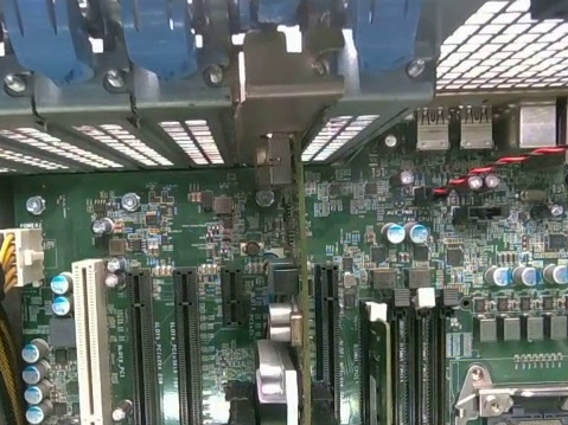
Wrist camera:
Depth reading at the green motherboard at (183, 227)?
Roughly 0.203 m.
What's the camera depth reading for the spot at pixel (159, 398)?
Roughly 0.200 m.
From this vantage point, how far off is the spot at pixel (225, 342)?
Roughly 0.203 m.
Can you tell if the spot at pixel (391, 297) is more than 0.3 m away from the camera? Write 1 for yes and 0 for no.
0
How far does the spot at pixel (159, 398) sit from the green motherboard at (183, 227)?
Roughly 0.077 m.
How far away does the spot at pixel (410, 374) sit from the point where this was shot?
Roughly 0.206 m.
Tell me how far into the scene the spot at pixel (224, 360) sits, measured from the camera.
Roughly 0.203 m.
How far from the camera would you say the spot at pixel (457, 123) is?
Roughly 0.199 m.
